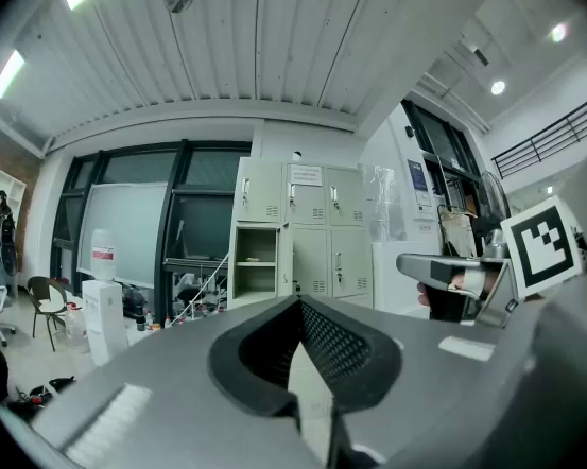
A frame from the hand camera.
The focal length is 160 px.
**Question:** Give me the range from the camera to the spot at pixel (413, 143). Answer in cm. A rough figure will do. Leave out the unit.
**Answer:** 190

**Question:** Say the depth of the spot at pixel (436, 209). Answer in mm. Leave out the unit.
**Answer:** 1755

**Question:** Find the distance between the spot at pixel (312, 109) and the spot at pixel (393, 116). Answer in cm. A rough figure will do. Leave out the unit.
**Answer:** 154

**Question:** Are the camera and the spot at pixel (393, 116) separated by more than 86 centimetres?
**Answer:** yes

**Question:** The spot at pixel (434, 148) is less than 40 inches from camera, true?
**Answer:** no

